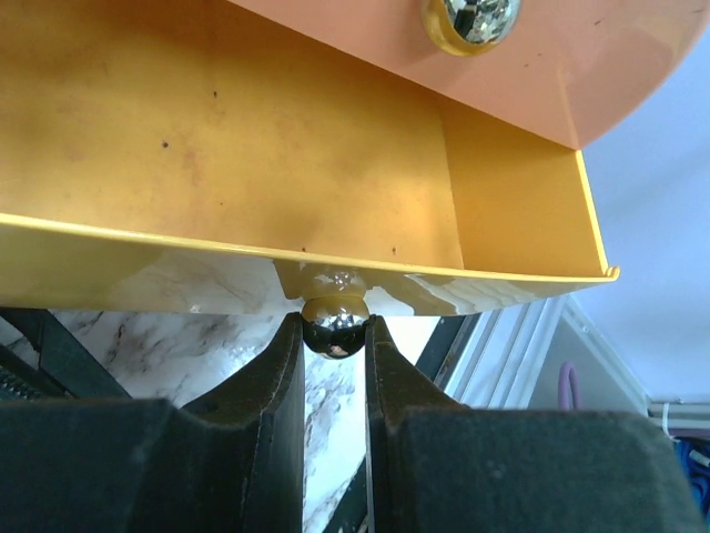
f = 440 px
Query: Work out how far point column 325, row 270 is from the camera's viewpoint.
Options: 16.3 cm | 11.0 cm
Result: 11.0 cm
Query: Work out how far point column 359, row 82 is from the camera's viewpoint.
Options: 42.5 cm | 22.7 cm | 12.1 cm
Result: 22.7 cm
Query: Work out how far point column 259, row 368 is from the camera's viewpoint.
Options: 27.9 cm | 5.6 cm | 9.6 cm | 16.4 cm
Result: 9.6 cm
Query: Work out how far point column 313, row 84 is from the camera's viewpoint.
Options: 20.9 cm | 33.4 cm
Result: 20.9 cm
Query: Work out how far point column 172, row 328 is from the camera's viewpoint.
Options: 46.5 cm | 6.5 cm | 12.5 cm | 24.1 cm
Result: 24.1 cm
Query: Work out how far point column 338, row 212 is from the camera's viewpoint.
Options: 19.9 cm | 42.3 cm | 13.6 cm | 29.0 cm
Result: 19.9 cm
